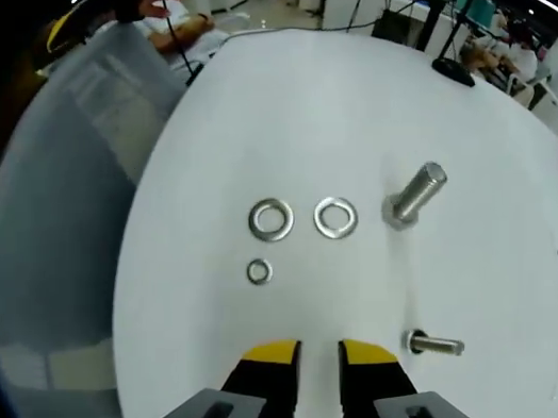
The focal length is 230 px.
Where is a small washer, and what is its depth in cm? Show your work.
Location: (329, 232)
Opposite edges: (314, 218), (357, 218)
Span in the image = 357 - 314 = 43 px
Real span ~ 3.5 cm
Depth = focal length * real span / span in the image = 230 * 3.5 / 43 = 18.7 cm
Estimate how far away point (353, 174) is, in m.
0.20
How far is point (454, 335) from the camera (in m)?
0.16
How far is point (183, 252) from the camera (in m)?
0.16
